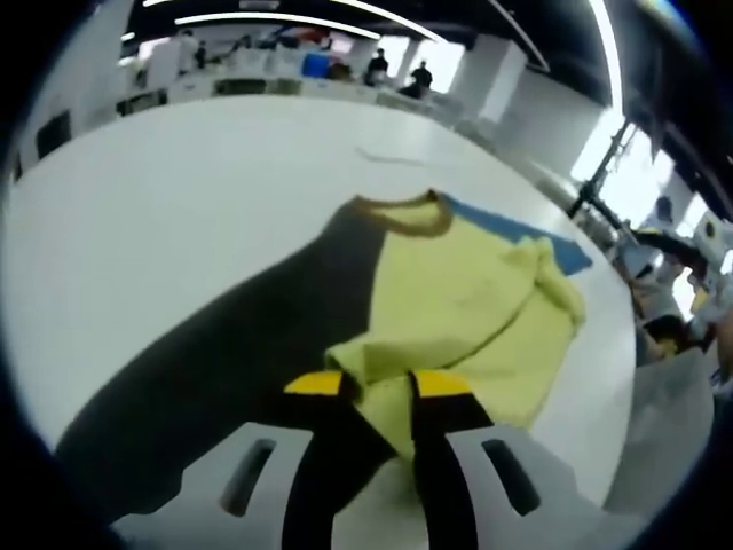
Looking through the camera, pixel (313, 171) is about 28 cm away.
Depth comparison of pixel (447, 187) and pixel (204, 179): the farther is pixel (447, 187).
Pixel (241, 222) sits 18 cm from the camera.
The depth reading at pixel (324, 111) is 56 cm.
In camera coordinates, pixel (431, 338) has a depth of 14 cm.
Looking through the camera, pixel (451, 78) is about 360 cm away.
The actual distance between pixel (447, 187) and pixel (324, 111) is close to 43 cm.
